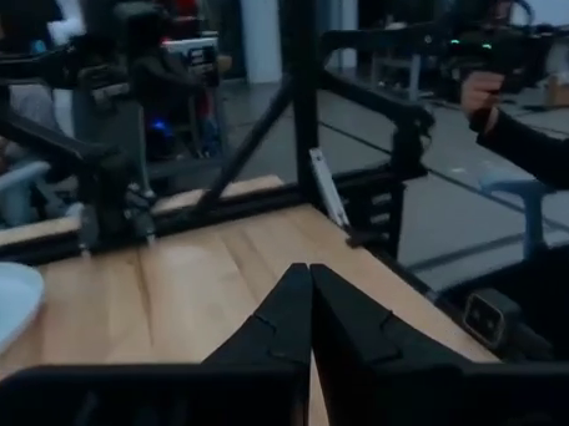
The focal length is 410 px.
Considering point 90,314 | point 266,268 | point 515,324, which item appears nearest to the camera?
point 515,324

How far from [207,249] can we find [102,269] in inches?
6.61

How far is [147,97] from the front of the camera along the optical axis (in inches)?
18.93

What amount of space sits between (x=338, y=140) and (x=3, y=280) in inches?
133.83

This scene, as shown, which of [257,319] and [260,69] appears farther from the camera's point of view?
[260,69]

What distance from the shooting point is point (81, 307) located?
547 mm

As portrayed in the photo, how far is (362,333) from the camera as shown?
0.224 ft

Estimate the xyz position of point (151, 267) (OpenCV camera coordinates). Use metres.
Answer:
(-0.211, 0.086, 0.633)

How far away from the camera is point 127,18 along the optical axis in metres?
0.472

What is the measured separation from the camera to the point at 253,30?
4.957 meters

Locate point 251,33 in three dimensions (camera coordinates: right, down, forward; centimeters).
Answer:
(-41.1, -221.4, 496.8)

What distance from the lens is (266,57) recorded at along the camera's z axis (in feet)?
16.676

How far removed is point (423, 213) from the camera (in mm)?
2653

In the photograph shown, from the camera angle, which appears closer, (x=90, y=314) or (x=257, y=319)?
(x=257, y=319)

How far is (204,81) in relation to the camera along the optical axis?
1.778 feet

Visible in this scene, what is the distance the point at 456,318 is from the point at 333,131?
343.7 centimetres

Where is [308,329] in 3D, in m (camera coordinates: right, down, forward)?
(0.004, 0.020, 0.070)

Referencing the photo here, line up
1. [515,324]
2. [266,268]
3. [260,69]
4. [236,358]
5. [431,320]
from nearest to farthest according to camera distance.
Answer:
1. [236,358]
2. [515,324]
3. [431,320]
4. [266,268]
5. [260,69]

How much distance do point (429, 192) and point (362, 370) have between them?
3052 millimetres

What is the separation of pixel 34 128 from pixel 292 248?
46.1cm

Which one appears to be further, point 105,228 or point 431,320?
point 105,228

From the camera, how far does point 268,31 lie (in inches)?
195.81

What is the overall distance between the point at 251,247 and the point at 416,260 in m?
1.684
